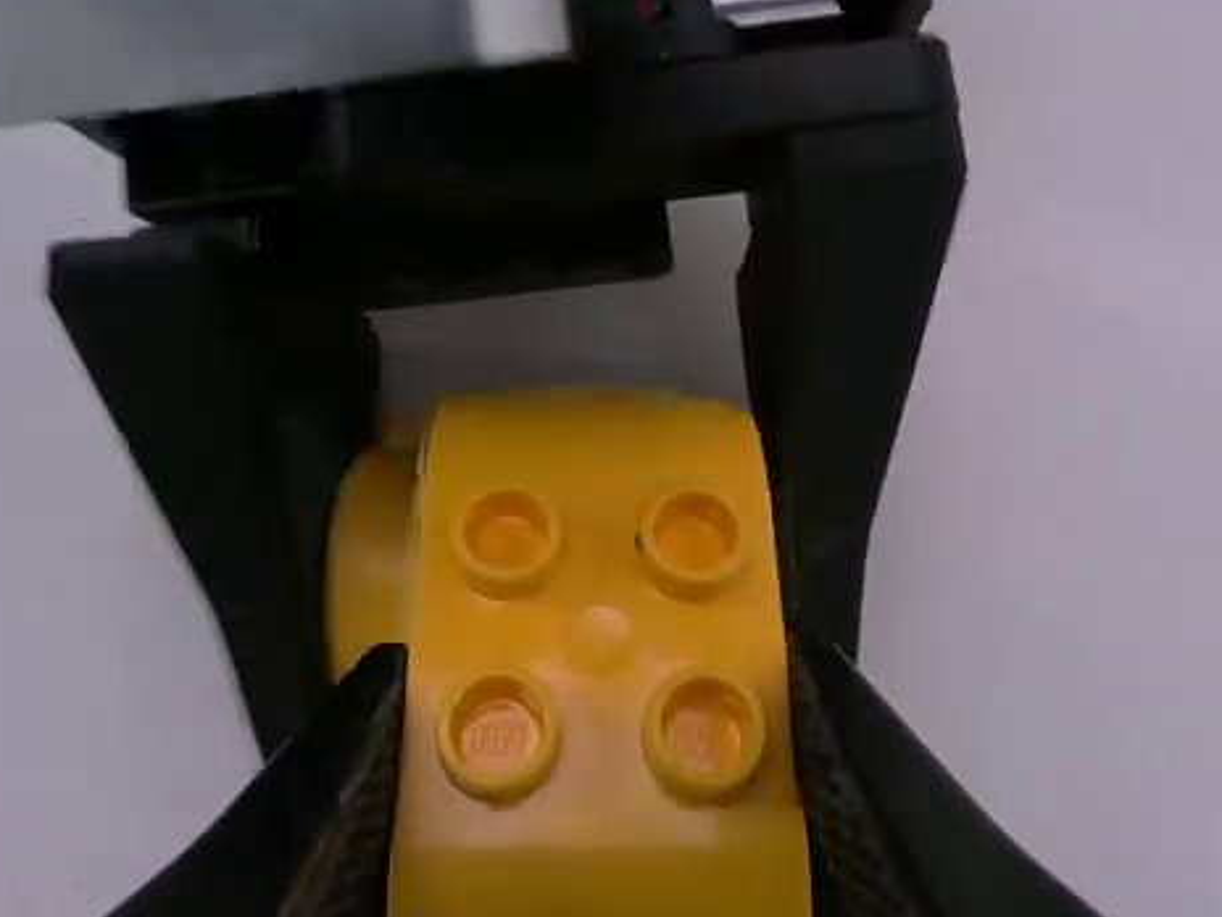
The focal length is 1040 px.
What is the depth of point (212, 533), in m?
0.116
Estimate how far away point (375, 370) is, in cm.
16.3
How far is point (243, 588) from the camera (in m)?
0.118
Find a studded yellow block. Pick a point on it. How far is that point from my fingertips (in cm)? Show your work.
Where the fingertips would meet: pixel (603, 697), depth: about 9.5 cm
Studded yellow block: pixel (596, 786), depth: about 7.9 cm
Forward = object depth - fingertip depth = 7.9 - 9.5 = -1.6 cm
Right of the fingertips: about -0.1 cm
Down from the fingertips: about 0.1 cm
Distance = sqrt(forward^2 + right^2 + down^2) = sqrt((-1.6)^2 + (-0.1)^2 + 0.1^2) = 1.6 cm
